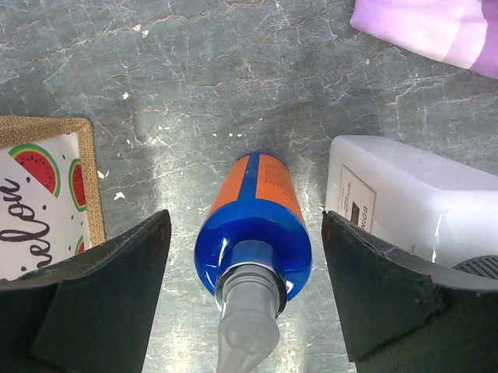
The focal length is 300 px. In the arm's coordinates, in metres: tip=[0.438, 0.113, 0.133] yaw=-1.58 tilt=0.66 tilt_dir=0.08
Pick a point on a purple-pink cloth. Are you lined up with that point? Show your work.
Purple-pink cloth: pixel (455, 33)
Spot straight below the gripper: (245, 221)
Offset right in the picture ≈ 0.137 m
Offset up in the picture ≈ 0.107 m
Picture right, in the arm's axes = (cos(yaw), sin(yaw)) = (cos(-1.58), sin(-1.58)) = (-0.009, -1.000)
Picture up, in the arm's axes = (-sin(yaw), cos(yaw)) = (1.000, -0.009)
Move = offset right × picture right + offset up × picture up = 0.137 × (-0.009, -1.000) + 0.107 × (1.000, -0.009) = (0.106, -0.138) m
Goal = tip + move = (0.438, 0.113) + (0.106, -0.138) = (0.544, -0.025) m
Distance to move = √(0.106² + (-0.138)²) = 0.174 m
Lined up (within 0.02 m)? 0.174 ≥ 0.02, so no
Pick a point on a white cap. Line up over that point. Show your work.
White cap: pixel (247, 330)
Spot straight below the gripper: (245, 221)
Offset right in the picture ≈ 0.005 m
Offset up in the picture ≈ -0.012 m
Picture right, in the arm's axes = (cos(yaw), sin(yaw)) = (cos(-1.58), sin(-1.58)) = (-0.009, -1.000)
Picture up, in the arm's axes = (-sin(yaw), cos(yaw)) = (1.000, -0.009)
Move = offset right × picture right + offset up × picture up = 0.005 × (-0.009, -1.000) + (-0.012) × (1.000, -0.009) = (-0.012, -0.005) m
Goal = tip + move = (0.438, 0.113) + (-0.012, -0.005) = (0.426, 0.108) m
Distance to move = √((-0.012)² + (-0.005)²) = 0.013 m
Lined up to begin with (within 0.02 m)? 0.013 < 0.02, so yes
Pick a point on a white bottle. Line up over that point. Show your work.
White bottle: pixel (431, 205)
Spot straight below the gripper: (245, 221)
Offset right in the picture ≈ 0.066 m
Offset up in the picture ≈ 0.022 m
Picture right, in the arm's axes = (cos(yaw), sin(yaw)) = (cos(-1.58), sin(-1.58)) = (-0.009, -1.000)
Picture up, in the arm's axes = (-sin(yaw), cos(yaw)) = (1.000, -0.009)
Move = offset right × picture right + offset up × picture up = 0.066 × (-0.009, -1.000) + 0.022 × (1.000, -0.009) = (0.021, -0.066) m
Goal = tip + move = (0.438, 0.113) + (0.021, -0.066) = (0.459, 0.047) m
Distance to move = √(0.021² + (-0.066)²) = 0.069 m
Lined up to begin with (within 0.02 m)? 0.069 ≥ 0.02, so no
